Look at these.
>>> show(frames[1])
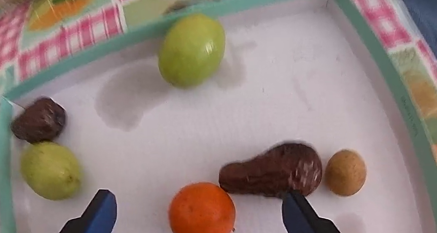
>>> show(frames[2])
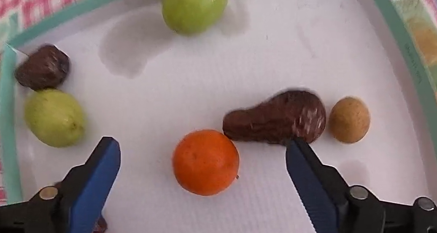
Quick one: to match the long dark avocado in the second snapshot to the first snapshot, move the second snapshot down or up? down
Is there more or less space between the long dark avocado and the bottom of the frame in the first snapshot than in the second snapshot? less
